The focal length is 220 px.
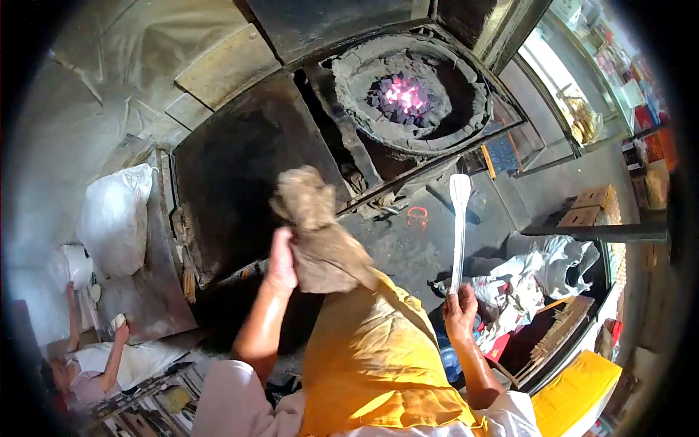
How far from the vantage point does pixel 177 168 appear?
0.72 metres

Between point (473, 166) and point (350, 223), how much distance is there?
2.827 feet

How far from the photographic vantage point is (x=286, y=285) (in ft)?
1.30

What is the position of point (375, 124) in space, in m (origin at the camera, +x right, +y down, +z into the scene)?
(0.093, -0.290, 0.621)

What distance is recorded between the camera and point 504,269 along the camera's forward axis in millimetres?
863

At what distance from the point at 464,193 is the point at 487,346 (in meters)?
0.96

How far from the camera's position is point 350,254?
0.38 metres

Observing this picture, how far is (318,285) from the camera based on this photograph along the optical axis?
1.315ft

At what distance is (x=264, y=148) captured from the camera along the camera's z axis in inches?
25.96

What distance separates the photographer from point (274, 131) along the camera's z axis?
0.66m

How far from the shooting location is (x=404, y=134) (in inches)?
26.16

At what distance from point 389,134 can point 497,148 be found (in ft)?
2.47

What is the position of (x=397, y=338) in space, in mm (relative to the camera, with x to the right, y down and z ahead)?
(107, 233, 397)

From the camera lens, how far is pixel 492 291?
0.83 meters

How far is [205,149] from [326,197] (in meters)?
0.62

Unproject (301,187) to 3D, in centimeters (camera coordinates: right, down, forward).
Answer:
(-7.1, -5.7, 36.5)

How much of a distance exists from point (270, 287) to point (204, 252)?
1.470ft
